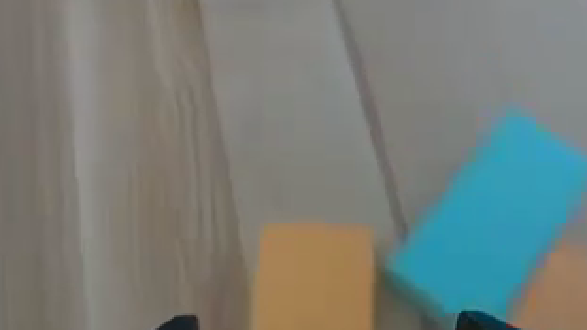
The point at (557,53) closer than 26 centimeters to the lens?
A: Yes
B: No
A: Yes

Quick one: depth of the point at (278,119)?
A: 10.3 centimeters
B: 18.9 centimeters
B: 18.9 centimeters

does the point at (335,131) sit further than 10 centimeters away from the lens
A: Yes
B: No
A: Yes

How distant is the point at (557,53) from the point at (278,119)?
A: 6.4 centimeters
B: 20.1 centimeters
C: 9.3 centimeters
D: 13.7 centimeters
C: 9.3 centimeters

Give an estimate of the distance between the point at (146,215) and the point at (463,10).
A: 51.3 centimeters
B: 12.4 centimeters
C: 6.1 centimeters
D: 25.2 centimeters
B: 12.4 centimeters

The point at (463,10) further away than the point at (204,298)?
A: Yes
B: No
A: Yes

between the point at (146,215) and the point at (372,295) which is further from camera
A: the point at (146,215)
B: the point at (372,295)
A: the point at (146,215)

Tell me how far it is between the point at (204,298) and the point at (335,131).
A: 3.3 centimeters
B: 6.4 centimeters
B: 6.4 centimeters

